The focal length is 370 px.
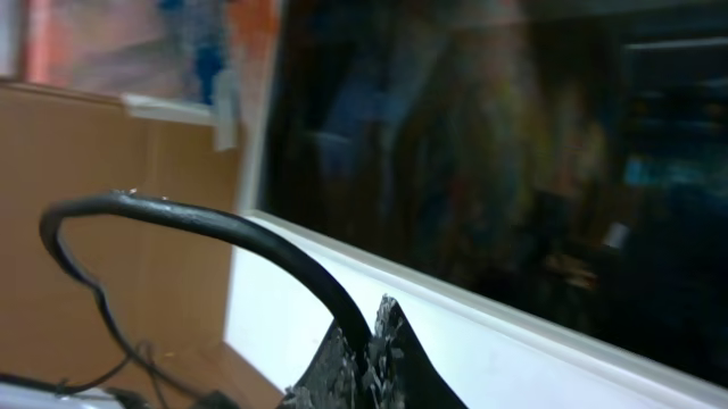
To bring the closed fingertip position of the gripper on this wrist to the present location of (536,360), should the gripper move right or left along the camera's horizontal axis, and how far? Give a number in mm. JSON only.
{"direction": "right", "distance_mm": 243}

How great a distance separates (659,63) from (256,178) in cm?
86.7

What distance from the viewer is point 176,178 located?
0.857 meters

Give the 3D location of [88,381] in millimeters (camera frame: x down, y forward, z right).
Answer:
(390, 798, -595)

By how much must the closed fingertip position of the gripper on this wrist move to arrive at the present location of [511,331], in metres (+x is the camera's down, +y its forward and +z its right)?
(0.151, 0.436, 0.218)

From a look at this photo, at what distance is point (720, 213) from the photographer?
44.3 centimetres

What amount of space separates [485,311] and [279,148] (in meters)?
0.665

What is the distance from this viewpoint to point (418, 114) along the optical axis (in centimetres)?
71.0

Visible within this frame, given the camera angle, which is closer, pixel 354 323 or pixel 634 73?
pixel 354 323

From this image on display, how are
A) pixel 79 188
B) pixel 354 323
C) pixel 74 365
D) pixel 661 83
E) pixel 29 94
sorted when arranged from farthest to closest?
1. pixel 74 365
2. pixel 79 188
3. pixel 29 94
4. pixel 661 83
5. pixel 354 323

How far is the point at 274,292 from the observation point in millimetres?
903

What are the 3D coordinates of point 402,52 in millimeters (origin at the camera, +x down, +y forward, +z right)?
(-301, 737, 83)

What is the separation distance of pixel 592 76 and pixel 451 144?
232 millimetres

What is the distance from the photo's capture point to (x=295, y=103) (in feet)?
3.102

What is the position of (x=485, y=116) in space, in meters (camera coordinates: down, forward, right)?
(-0.147, 0.625, 0.211)

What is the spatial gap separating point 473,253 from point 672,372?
28.7cm

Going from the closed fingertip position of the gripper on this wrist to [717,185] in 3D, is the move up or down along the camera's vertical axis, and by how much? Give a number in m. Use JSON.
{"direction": "up", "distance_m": 0.056}

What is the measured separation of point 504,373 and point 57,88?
91.4cm

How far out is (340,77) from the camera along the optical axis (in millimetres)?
845

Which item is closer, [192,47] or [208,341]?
[192,47]

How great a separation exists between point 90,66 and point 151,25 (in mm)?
151

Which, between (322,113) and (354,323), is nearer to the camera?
(354,323)

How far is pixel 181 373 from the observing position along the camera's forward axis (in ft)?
2.869

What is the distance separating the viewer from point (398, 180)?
735 mm

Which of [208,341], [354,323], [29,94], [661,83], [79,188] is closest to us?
[354,323]

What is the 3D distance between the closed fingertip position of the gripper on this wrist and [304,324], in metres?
0.782

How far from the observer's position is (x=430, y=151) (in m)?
0.691
